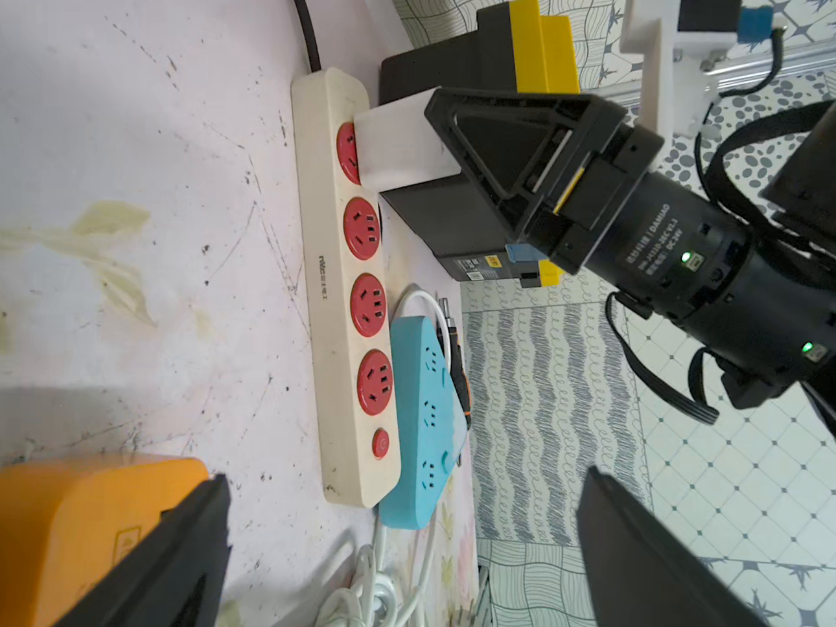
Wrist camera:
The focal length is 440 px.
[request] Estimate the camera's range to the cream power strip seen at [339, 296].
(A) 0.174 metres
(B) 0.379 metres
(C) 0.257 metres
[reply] (C)
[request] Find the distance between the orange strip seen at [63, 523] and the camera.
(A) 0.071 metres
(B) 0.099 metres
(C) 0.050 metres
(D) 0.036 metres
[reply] (B)
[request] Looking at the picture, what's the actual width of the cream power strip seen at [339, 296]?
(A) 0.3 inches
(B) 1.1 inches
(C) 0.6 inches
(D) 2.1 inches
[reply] (D)
